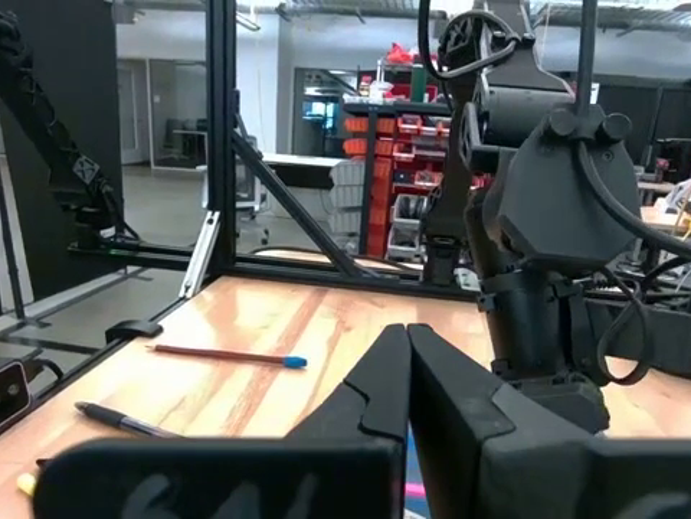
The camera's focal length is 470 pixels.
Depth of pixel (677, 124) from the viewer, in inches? 139.5 in
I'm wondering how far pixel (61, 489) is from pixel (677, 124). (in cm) 451.0 cm
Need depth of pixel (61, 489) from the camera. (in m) 0.035 m
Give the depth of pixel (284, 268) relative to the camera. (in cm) 76.5 cm
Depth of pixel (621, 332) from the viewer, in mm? 266 mm
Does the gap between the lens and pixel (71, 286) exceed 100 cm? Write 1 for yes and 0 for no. 1
